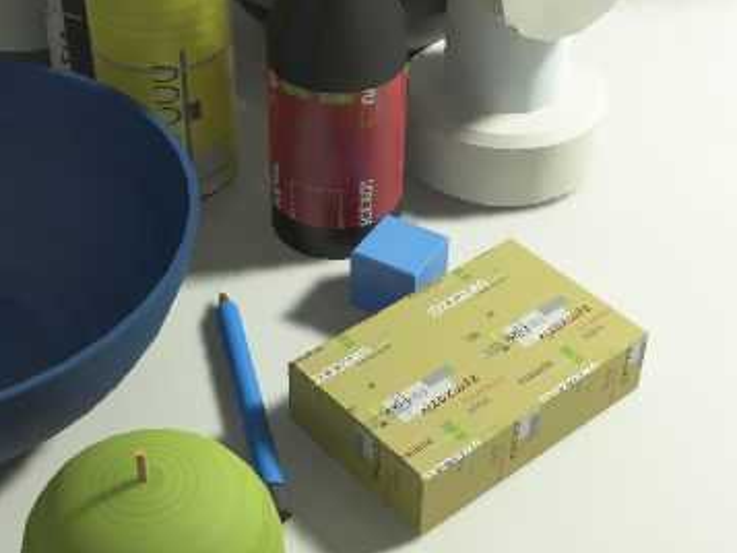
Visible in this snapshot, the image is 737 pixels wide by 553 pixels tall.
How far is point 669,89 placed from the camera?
612mm

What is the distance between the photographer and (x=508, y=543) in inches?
16.47

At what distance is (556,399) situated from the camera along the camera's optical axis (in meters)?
0.431

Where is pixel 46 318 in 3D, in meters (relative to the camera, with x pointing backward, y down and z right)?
(-0.484, 0.015, -0.113)

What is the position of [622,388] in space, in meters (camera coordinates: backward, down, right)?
(-0.461, 0.038, 0.085)

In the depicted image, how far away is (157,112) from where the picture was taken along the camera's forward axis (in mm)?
508

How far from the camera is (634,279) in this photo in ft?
1.682

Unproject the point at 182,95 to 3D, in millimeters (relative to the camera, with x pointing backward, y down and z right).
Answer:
(-505, -66, -68)

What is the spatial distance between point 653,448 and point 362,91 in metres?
0.154

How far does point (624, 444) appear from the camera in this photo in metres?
0.450

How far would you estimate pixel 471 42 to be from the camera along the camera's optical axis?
1.699ft

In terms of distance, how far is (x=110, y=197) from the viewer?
0.488 metres

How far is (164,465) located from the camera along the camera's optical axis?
35.4cm
